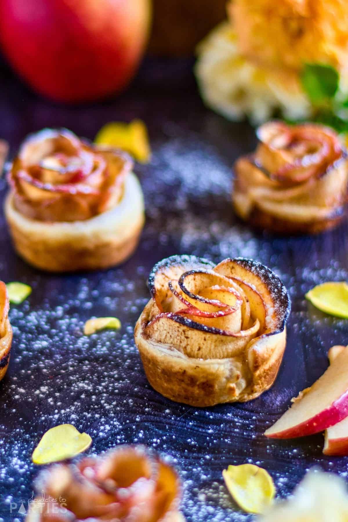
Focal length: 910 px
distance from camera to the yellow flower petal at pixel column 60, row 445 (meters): 0.378
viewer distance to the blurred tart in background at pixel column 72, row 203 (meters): 0.457
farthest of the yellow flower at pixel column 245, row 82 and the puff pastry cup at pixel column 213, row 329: yellow flower
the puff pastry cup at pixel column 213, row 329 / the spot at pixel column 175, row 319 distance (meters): 0.016
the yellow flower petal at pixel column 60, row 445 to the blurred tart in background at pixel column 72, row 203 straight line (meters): 0.132
